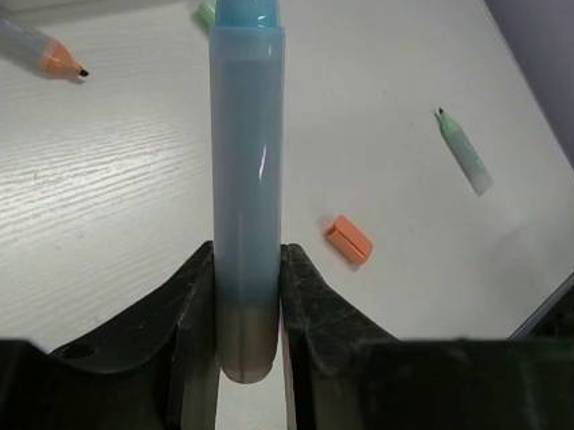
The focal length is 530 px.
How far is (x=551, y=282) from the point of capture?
24.18 inches

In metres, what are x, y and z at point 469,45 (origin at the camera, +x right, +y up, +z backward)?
(0.240, 0.224, -0.686)

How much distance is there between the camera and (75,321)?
31.0cm

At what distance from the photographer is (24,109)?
13.01 inches

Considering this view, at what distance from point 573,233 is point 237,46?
695 millimetres

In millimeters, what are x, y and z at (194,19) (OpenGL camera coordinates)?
(-78, 165, -435)

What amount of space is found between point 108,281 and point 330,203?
8.01 inches

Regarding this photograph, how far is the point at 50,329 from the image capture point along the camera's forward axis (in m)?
0.301

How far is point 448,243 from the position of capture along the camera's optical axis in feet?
1.739

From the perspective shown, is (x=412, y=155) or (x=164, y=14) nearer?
(x=164, y=14)

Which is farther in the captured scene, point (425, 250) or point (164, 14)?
point (425, 250)

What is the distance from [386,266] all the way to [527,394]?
0.445 metres

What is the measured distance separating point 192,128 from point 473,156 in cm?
33.7

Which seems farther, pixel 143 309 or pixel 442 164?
pixel 442 164

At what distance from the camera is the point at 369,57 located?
55.4 cm

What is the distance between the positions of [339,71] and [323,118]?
0.066 metres

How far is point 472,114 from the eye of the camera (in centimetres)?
63.4

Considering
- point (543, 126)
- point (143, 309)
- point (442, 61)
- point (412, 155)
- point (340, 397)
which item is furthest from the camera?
point (543, 126)

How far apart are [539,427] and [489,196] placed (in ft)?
1.991

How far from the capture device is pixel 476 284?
534 mm

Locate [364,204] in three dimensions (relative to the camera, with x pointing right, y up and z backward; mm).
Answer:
(70, 9, -480)

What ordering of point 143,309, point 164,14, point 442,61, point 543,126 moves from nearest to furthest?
point 143,309
point 164,14
point 442,61
point 543,126

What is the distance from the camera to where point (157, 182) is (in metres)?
0.369
